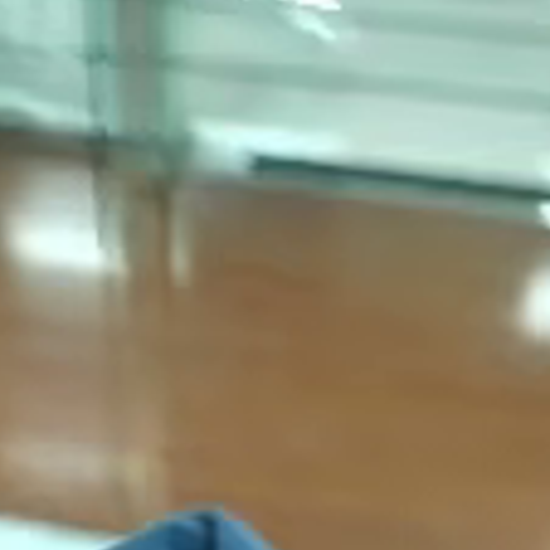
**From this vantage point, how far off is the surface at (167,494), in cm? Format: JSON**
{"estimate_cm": 98.5}

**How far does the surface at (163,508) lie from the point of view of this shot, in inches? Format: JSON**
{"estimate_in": 38.1}

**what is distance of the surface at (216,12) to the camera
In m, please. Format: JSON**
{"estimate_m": 1.418}

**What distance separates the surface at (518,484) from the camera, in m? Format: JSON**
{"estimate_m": 1.019}

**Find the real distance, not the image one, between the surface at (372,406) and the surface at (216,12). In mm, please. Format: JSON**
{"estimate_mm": 573}

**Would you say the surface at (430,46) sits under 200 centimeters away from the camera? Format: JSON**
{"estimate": true}

